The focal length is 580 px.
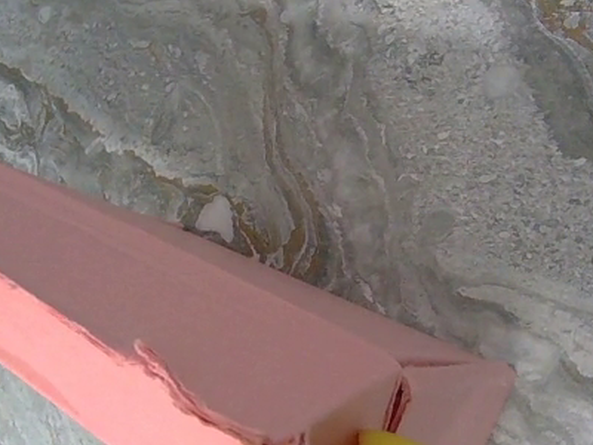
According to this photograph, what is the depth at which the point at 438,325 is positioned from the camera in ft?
0.648

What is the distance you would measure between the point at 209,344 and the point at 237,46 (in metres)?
0.198

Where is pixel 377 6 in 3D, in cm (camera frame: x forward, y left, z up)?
(22.9, -3.2, 8.5)

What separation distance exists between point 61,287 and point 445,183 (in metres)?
0.141

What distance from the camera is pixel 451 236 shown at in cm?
20.0

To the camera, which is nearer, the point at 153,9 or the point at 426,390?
the point at 426,390

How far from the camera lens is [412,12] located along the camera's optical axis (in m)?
0.221

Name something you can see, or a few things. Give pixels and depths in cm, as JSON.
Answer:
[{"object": "paper box", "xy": [187, 318], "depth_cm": 9.7}]

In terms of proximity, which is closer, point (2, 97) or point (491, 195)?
point (491, 195)

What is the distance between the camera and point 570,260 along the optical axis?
0.180 meters

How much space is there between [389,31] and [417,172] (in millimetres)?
58

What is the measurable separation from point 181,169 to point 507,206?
146 millimetres

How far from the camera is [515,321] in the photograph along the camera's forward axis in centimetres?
18.5

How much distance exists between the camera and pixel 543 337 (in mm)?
180

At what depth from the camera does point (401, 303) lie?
20.6cm

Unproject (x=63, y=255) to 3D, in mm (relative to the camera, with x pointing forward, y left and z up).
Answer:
(116, 46, -7)

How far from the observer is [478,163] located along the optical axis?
199mm

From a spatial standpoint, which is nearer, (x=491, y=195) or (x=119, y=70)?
(x=491, y=195)
